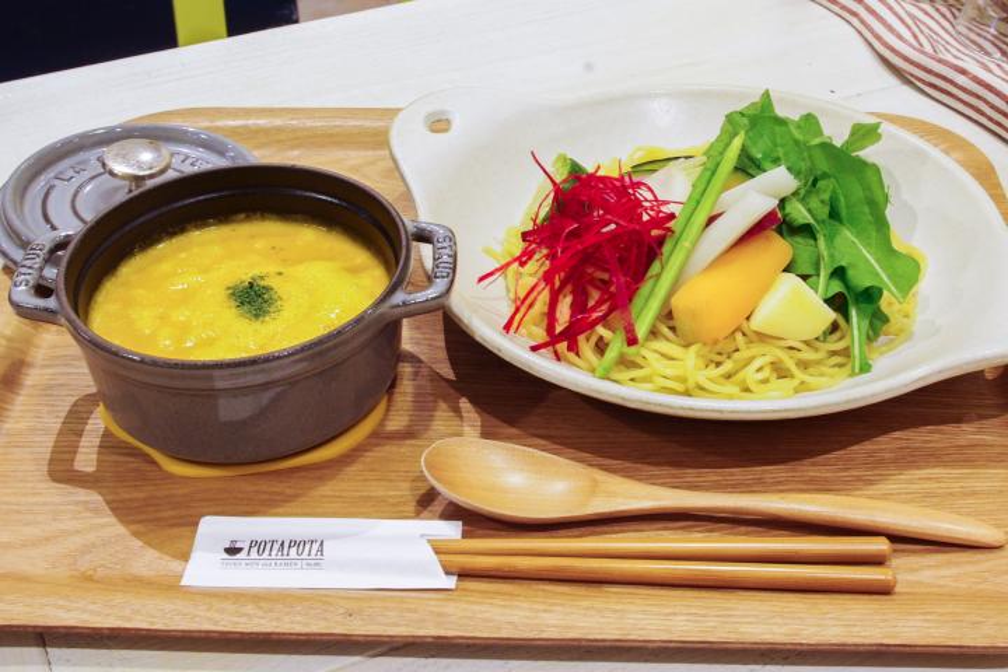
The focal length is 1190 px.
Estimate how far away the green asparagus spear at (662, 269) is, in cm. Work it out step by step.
Edges: (735, 134), (619, 359)
True span: about 10.1 cm
Span in pixels = sqrt((735 - 619)^2 + (359 - 134)^2) = 253 px
Depth = focal length * true span / span in pixels = 1190 * 10.1 / 253 = 47.5 cm
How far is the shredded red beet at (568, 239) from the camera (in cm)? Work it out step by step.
Edges: (605, 174), (536, 351)
True span: about 7.8 cm
Span in pixels = sqrt((605 - 536)^2 + (351 - 174)^2) = 190 px
Depth = focal length * true span / span in pixels = 1190 * 7.8 / 190 = 48.9 cm
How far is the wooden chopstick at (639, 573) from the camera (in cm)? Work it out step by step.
Edges: (440, 565), (895, 582)
True span: about 14.7 cm
Span in pixels = sqrt((895 - 440)^2 + (582 - 565)^2) = 455 px
Depth = focal length * true span / span in pixels = 1190 * 14.7 / 455 = 38.4 cm
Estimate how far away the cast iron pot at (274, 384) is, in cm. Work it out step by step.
Edges: (8, 300), (448, 300)
True span: about 15.1 cm
Span in pixels = 448 - 8 = 440 px
Depth = focal length * true span / span in pixels = 1190 * 15.1 / 440 = 40.8 cm
